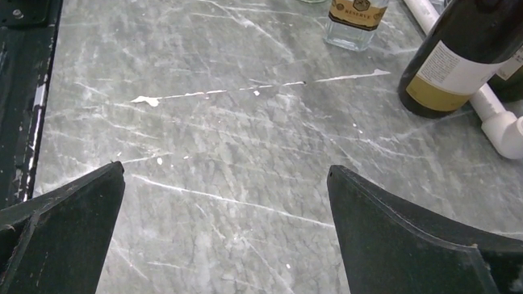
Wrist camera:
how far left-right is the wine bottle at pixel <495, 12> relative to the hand 22.2 cm to the right
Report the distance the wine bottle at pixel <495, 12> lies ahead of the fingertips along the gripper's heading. 18.2 cm
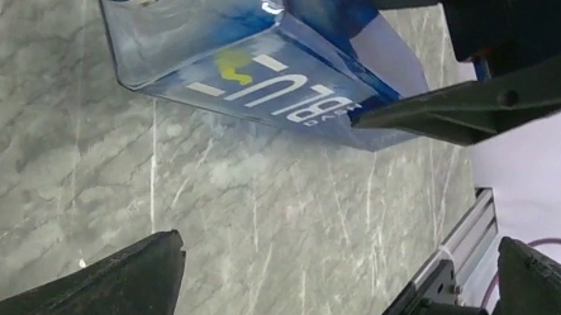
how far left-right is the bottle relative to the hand 2.7 cm to the left
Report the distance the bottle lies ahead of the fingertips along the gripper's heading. 5.7 cm
